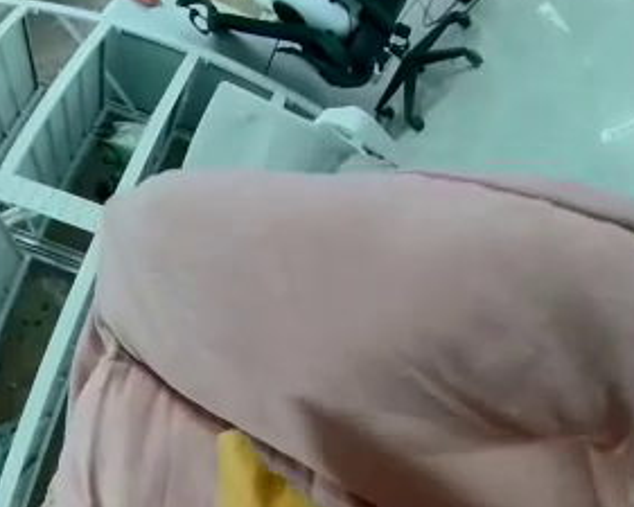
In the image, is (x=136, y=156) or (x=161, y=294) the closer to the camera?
(x=161, y=294)

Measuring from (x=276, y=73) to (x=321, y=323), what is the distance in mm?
1845

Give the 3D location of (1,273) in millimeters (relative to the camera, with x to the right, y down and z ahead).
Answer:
(-1279, -18, 1050)

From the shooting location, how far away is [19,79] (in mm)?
1382

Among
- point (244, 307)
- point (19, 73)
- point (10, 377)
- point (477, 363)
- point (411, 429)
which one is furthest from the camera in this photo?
point (19, 73)

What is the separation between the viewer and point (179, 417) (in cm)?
21.0

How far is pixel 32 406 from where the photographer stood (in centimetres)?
69.1

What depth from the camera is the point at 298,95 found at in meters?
1.740

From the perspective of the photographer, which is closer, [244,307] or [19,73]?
[244,307]

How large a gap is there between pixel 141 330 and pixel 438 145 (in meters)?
1.629

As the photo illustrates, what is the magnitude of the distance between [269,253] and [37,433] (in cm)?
107.2

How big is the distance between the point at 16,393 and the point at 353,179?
5.720ft

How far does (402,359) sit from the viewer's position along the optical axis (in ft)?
0.478

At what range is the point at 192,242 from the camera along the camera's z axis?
0.189m

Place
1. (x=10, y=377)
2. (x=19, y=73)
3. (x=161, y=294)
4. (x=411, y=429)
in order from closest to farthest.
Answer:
(x=411, y=429) < (x=161, y=294) < (x=10, y=377) < (x=19, y=73)

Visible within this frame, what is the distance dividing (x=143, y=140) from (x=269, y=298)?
1.288m

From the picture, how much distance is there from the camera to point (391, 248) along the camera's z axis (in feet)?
0.484

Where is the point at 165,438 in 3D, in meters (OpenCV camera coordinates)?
(-0.099, 0.127, 0.198)

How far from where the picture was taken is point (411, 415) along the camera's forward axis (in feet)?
0.495

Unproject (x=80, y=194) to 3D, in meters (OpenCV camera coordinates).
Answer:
(-1.185, -0.396, 1.579)

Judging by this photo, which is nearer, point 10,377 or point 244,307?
point 244,307

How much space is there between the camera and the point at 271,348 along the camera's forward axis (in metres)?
0.174

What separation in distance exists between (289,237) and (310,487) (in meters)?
0.167
